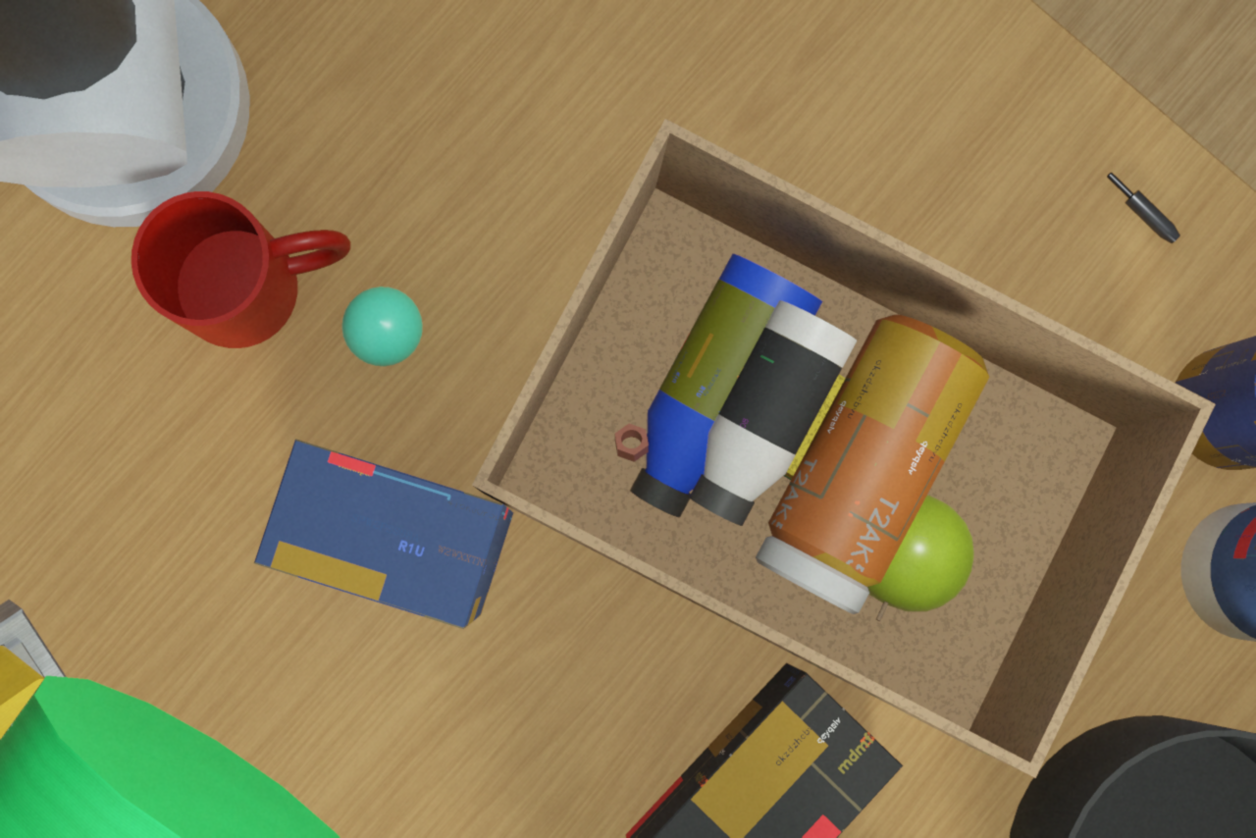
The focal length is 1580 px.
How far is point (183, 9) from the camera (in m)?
0.84
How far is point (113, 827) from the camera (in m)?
0.38
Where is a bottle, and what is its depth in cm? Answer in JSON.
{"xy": [769, 410], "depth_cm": 75.7}
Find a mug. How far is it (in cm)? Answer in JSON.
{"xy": [222, 267], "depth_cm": 86.6}
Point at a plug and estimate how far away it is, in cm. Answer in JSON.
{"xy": [1147, 211], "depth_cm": 88.4}
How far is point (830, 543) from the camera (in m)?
0.75
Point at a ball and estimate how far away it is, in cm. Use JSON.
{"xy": [382, 326], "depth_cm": 82.8}
